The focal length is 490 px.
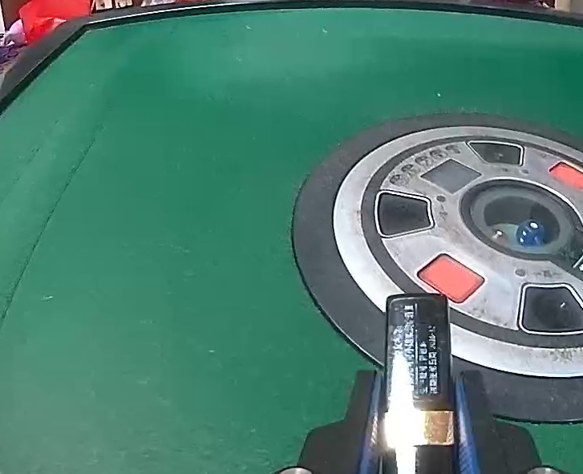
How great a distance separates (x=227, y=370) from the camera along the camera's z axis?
0.184m

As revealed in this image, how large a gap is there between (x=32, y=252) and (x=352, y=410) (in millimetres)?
215

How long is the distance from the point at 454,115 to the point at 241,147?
0.146 meters

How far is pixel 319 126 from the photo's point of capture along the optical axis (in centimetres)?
31.6

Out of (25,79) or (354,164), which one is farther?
(25,79)

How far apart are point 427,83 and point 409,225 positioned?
17.8 cm

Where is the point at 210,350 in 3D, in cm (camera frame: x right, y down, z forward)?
(-3.3, 4.4, 19.2)

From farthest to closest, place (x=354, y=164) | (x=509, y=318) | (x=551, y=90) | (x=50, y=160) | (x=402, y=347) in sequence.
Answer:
(x=551, y=90)
(x=50, y=160)
(x=354, y=164)
(x=509, y=318)
(x=402, y=347)

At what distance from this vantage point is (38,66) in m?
0.454

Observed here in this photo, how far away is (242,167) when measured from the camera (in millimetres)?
286

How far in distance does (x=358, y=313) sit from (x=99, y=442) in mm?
116

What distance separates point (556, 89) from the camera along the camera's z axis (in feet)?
1.179

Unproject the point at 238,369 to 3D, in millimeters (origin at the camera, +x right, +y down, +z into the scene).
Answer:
(-22, 50, 185)

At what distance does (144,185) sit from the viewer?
28.0 cm

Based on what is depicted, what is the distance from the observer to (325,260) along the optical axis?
0.224m

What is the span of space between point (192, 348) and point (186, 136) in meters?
0.169

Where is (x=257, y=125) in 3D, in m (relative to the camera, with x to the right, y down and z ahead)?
(-0.024, -0.073, 0.322)

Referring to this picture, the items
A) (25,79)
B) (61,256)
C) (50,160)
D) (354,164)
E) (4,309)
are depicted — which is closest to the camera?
(4,309)

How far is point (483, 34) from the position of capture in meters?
0.460

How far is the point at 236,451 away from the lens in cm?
15.9

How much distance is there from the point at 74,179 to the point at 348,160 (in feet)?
0.568

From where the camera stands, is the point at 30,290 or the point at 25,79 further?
the point at 25,79

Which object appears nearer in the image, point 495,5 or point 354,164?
point 354,164
